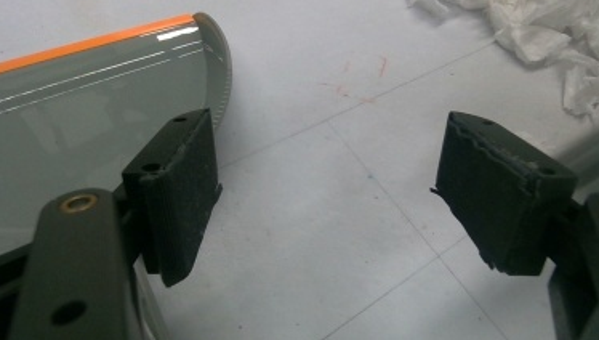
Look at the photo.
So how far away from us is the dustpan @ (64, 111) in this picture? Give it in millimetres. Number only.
195
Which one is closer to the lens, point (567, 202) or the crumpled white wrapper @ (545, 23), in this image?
point (567, 202)
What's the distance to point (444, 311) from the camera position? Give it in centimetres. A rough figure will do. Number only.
15
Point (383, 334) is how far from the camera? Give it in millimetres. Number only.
142
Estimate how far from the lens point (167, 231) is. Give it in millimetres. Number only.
80
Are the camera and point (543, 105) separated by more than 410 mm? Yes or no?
no
